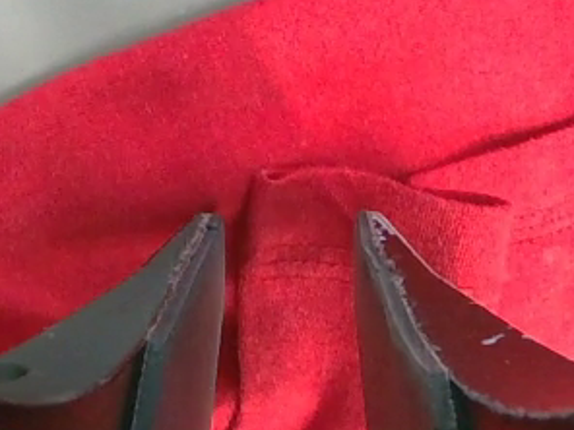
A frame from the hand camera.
Depth-wise, how much farther is the spot at pixel (x=276, y=417) than the spot at pixel (x=68, y=10), in inches? Leave out the unit.
=> 1.2
Guess how far the spot at pixel (x=225, y=171) is from the lens. In inches, please. Leave out the unit.
=> 5.9
does the spot at pixel (x=545, y=365) sit closer to the lens than the spot at pixel (x=119, y=0) does
=> yes
What's the camera depth reading for the spot at pixel (x=235, y=6), in inches? Leave out the unit.
=> 5.6
What's the camera depth reading for the spot at pixel (x=340, y=320), in inches? Leave out the unit.
=> 6.5
